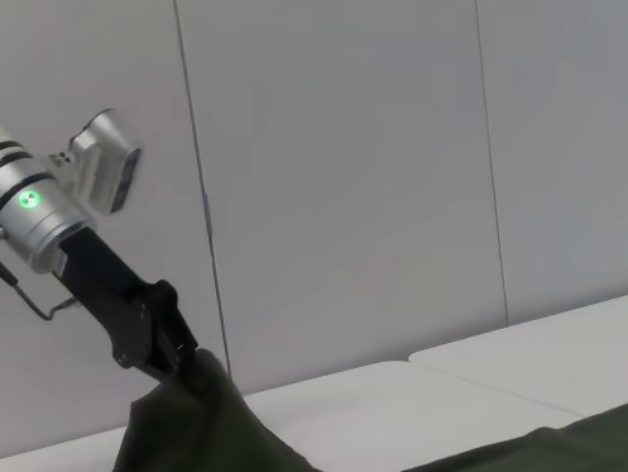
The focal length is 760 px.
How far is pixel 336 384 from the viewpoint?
32.92 inches

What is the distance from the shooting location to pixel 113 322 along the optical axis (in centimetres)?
54.7

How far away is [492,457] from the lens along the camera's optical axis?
0.568 meters

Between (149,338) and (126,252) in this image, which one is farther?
(126,252)

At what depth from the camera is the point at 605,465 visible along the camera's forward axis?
0.536 m

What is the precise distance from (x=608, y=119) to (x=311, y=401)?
58.7 cm

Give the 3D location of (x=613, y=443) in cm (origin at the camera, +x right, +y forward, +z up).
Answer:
(22.0, 57.3, -15.3)

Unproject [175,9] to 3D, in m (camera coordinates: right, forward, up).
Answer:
(-0.144, 0.796, 0.235)

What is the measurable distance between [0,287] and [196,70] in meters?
0.296

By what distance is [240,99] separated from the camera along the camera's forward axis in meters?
0.832

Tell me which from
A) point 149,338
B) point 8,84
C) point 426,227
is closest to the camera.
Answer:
point 149,338

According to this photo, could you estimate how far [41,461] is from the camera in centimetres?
71.4

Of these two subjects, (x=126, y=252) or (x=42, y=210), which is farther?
(x=126, y=252)

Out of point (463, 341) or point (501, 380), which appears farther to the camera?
point (463, 341)

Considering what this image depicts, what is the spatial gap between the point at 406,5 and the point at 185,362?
55.7cm

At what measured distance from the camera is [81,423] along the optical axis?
77.3 centimetres

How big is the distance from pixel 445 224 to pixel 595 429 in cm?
39.5

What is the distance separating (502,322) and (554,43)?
0.369 meters

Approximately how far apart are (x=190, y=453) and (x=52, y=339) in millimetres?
290

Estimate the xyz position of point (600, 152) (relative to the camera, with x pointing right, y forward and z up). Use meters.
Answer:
(0.390, 1.056, 0.113)

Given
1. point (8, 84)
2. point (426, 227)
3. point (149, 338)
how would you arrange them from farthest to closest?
point (426, 227), point (8, 84), point (149, 338)

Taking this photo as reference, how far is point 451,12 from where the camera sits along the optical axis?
3.101ft

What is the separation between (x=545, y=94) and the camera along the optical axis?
101.2 centimetres
